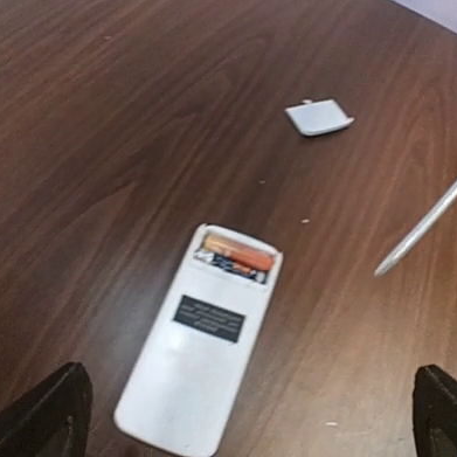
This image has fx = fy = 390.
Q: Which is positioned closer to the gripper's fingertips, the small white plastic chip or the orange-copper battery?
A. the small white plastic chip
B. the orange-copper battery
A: B
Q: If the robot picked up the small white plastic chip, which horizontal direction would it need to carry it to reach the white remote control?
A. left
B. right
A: A
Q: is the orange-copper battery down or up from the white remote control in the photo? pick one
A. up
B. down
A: A
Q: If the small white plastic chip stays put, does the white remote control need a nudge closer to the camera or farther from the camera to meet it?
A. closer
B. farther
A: B
